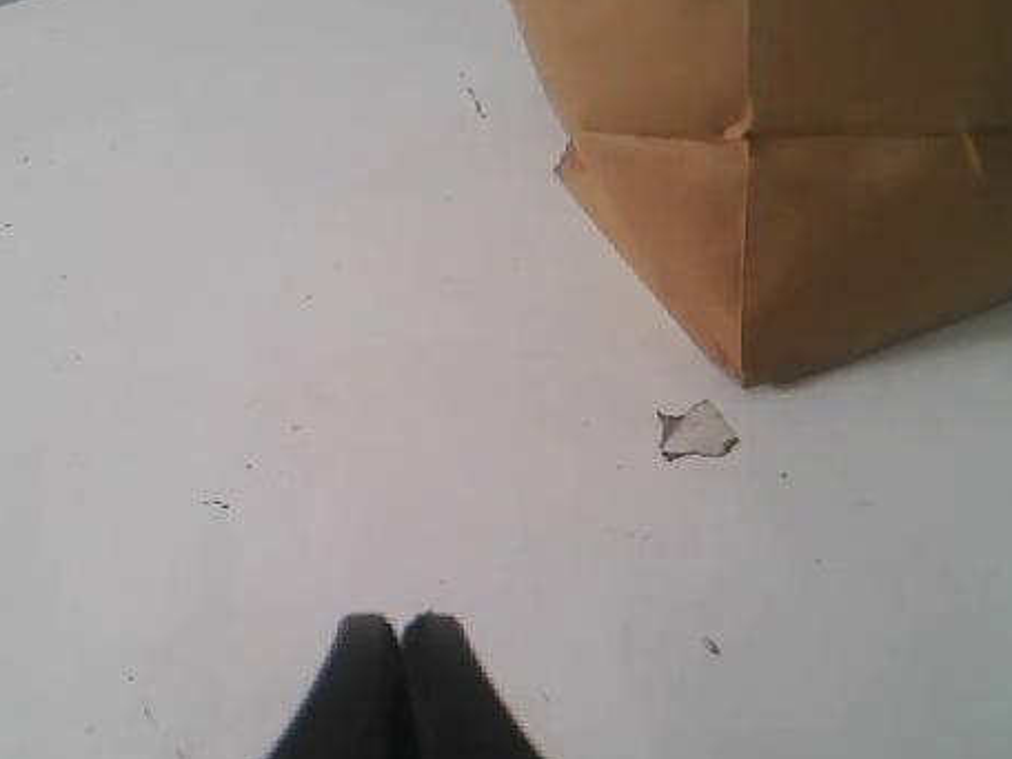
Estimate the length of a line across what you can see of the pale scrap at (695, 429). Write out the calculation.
Physical size ≈ 1.9 cm
Edge pixels: (660, 433), (731, 426)
Apparent size = √((731 − 660)² + (433 − 426)²) = 71 px
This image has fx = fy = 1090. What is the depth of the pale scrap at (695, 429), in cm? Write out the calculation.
Depth = focal length × physical size ÷ apparent size = 1090 × 1.9 ÷ 71 = 29.2 cm
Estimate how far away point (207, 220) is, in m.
0.44
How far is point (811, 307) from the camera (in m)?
0.29
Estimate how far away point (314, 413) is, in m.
0.34
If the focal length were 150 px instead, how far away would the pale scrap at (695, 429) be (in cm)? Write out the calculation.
Depth = focal length × physical size ÷ apparent size = 150 × 1.9 ÷ 71 = 4.0 cm
